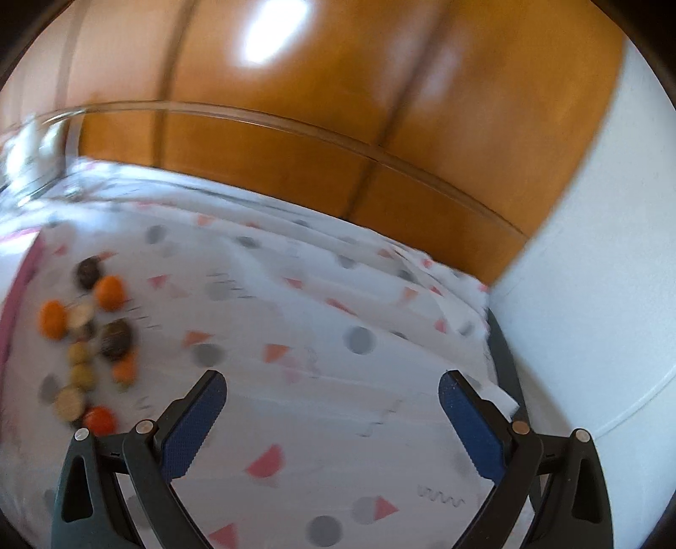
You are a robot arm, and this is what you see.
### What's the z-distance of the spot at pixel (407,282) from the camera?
approx. 14.5in

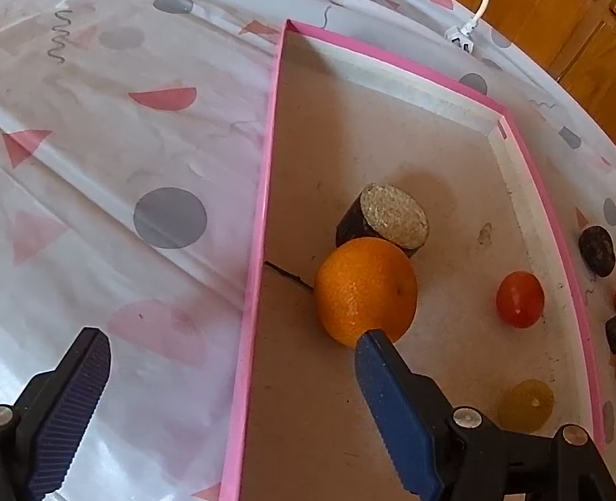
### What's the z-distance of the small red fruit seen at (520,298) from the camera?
approx. 7.3in

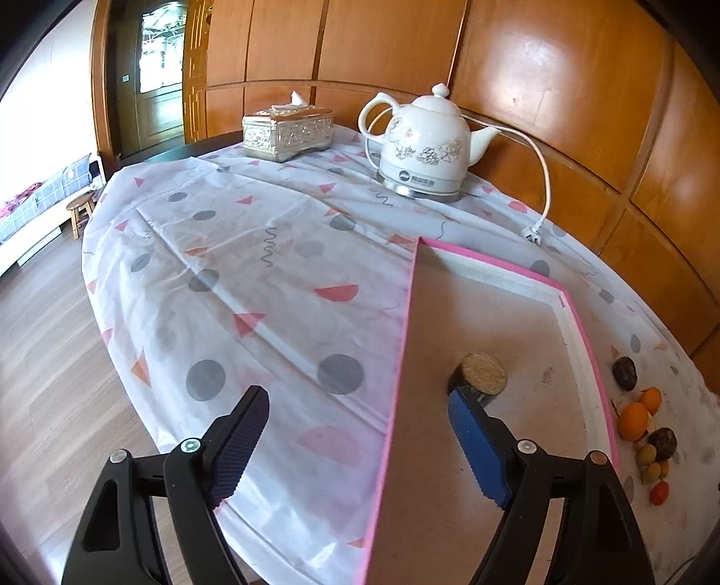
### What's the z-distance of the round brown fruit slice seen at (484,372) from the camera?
approx. 6.3in

